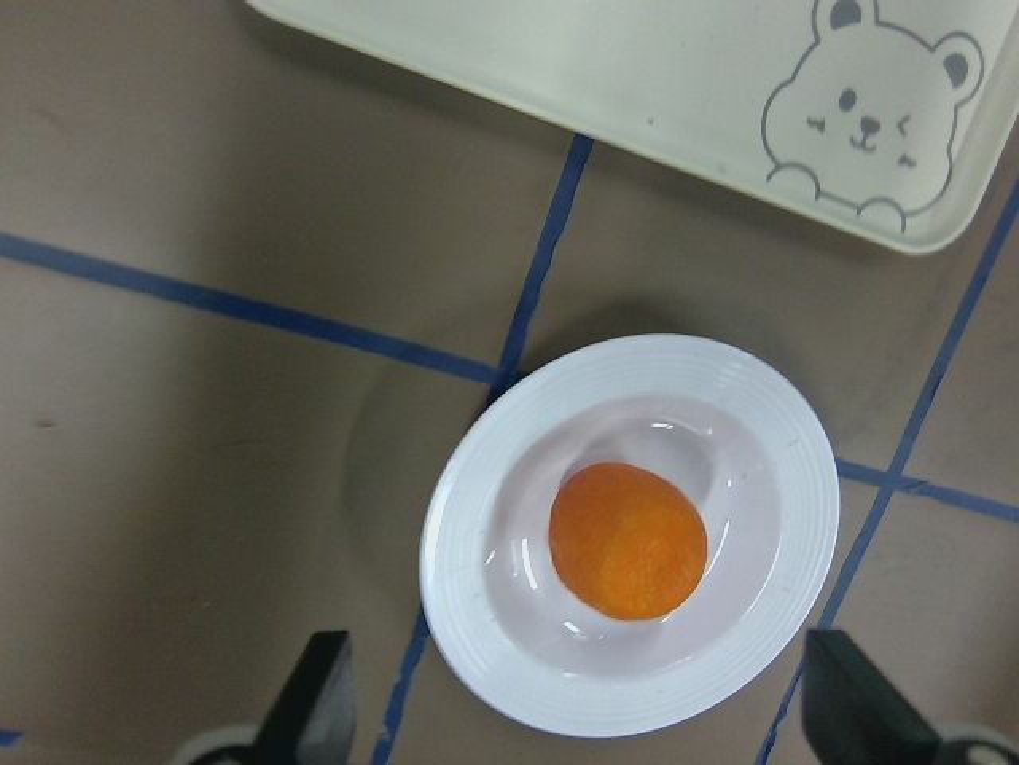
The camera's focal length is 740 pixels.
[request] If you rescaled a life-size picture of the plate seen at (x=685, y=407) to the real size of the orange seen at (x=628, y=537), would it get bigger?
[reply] no
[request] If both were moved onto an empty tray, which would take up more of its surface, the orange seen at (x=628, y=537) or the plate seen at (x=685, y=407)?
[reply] the plate
